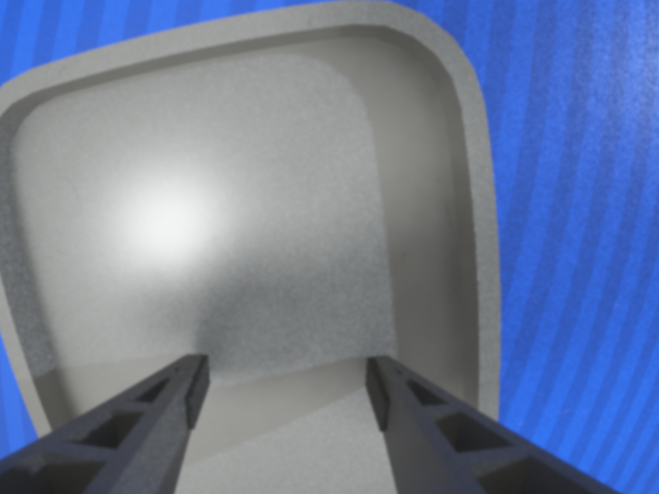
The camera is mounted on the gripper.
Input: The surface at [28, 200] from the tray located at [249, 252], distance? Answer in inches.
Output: Close to 2.6 in.
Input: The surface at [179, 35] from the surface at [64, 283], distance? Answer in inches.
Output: Close to 3.0 in.
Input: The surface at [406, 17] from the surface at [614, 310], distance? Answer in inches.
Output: Close to 4.4 in.
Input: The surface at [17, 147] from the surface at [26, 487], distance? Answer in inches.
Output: Close to 3.8 in.
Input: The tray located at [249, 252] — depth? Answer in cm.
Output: The tray located at [249, 252] sits about 11.8 cm away.
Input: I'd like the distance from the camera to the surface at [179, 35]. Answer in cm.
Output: I'd say 9.3 cm.
